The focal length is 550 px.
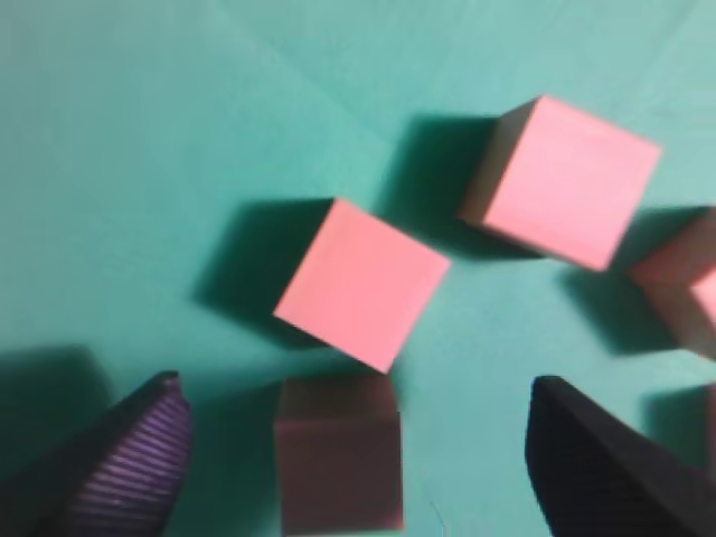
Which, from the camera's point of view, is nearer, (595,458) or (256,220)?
(595,458)

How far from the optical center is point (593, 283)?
160 millimetres

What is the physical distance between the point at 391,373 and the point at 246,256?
54mm

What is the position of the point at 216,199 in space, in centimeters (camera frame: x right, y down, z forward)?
(-4.0, -1.3, 15.1)

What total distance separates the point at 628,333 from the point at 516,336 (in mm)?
33

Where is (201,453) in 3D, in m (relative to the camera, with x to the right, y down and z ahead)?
(-0.046, 0.059, 0.159)

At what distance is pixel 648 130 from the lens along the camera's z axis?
154 mm

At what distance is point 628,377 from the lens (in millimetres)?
164

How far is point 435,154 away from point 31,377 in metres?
0.128

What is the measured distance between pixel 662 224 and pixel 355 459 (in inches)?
4.27

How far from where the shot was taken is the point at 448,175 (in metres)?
0.153

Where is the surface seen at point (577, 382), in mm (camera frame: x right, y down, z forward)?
(64, 40, 164)

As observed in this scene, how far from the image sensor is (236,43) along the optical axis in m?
0.146

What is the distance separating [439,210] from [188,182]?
2.74 inches

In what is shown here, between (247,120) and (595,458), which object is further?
(247,120)

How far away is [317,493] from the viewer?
0.430ft

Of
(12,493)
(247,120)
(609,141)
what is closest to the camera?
(12,493)

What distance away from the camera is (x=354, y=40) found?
14.7cm

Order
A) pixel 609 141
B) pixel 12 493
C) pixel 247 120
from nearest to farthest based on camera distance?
1. pixel 12 493
2. pixel 609 141
3. pixel 247 120

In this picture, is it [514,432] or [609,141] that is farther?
[514,432]

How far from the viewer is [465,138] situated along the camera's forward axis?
0.152 metres

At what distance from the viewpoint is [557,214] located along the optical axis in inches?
5.02
